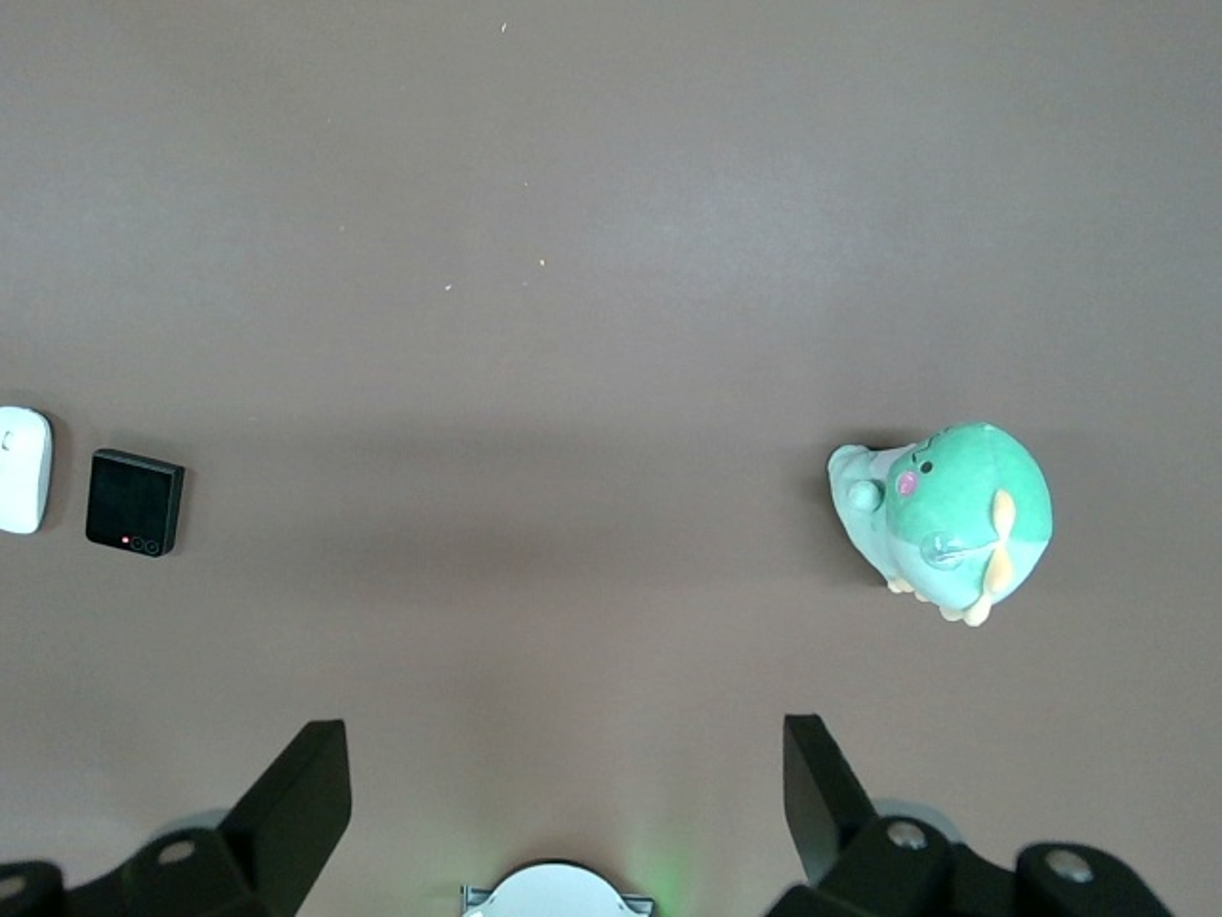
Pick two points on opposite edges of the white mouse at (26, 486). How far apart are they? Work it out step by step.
Real size ≈ 11.1 cm
Endpoints: (26, 409), (26, 533)
Size in the image = 533 - 409 = 124 px
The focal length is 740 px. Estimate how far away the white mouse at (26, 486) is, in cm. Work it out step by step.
Distance from the camera = focal length × real size / size in the image = 740 × 11.1 / 124 = 66.2 cm
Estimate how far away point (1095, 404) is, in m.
0.618
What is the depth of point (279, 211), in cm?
60.5
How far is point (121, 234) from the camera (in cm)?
61.2
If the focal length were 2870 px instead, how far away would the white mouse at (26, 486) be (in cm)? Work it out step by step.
Distance from the camera = focal length × real size / size in the image = 2870 × 11.1 / 124 = 256.9 cm
